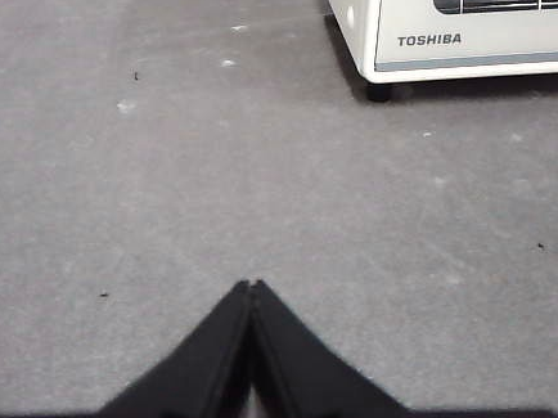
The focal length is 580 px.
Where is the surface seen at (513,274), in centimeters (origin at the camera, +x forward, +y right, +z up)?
(28.7, 11.1, -3.1)

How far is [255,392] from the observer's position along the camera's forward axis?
4.84 inches

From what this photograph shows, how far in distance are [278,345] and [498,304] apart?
201 millimetres

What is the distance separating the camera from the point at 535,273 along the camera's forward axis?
0.288m

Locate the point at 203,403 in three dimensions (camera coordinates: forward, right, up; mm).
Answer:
(81, -10, -27)

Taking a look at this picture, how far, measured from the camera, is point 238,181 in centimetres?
34.9

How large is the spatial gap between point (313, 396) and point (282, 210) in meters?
0.246

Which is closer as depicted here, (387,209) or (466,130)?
(387,209)

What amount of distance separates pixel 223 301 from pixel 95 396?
14.5cm

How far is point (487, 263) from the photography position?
0.294 meters

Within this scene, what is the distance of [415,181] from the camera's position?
13.68 inches

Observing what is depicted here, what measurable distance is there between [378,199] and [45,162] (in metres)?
0.210

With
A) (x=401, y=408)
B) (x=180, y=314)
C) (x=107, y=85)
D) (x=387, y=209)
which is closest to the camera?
(x=401, y=408)

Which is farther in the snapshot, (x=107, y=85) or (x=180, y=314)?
(x=107, y=85)

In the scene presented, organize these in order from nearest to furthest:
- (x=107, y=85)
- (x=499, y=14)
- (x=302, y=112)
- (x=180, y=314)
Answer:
1. (x=180, y=314)
2. (x=499, y=14)
3. (x=302, y=112)
4. (x=107, y=85)

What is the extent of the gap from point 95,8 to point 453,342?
1.648 ft

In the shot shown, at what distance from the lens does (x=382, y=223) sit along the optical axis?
31.8 cm

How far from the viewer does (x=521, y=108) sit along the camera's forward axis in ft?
1.347

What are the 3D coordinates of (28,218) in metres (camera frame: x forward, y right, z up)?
(0.324, -0.141, -0.005)

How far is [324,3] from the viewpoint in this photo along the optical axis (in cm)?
58.8

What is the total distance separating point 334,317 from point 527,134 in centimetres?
20.4

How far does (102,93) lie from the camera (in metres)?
0.442

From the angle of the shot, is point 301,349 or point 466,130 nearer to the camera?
point 301,349
